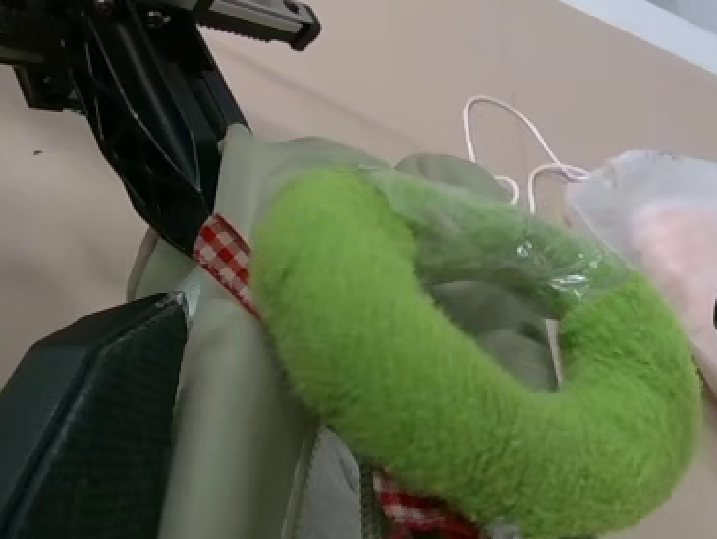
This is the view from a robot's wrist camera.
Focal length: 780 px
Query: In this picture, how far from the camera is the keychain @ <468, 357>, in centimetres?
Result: 9.7 cm
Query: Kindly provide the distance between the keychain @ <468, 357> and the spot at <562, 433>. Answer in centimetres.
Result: 1.6 cm
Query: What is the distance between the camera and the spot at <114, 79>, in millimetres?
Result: 165 mm
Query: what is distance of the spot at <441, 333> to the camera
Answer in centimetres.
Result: 9.7 cm
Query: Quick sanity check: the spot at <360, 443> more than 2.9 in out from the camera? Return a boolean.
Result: true
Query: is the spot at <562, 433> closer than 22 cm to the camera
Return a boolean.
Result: true
